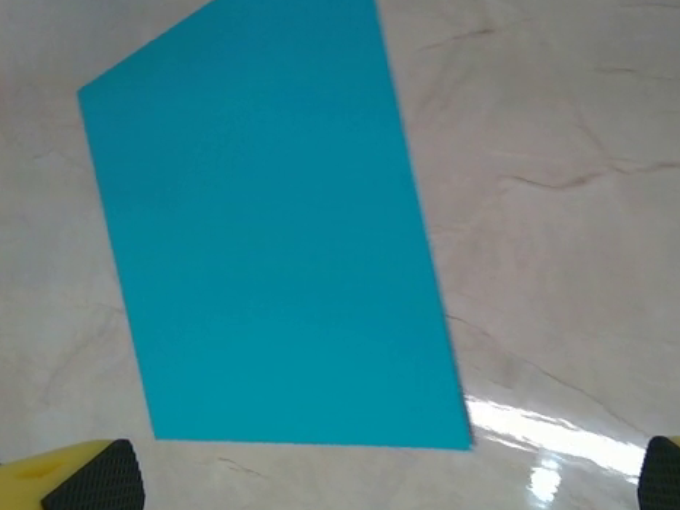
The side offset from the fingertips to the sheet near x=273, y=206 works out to 4.6 centimetres left.
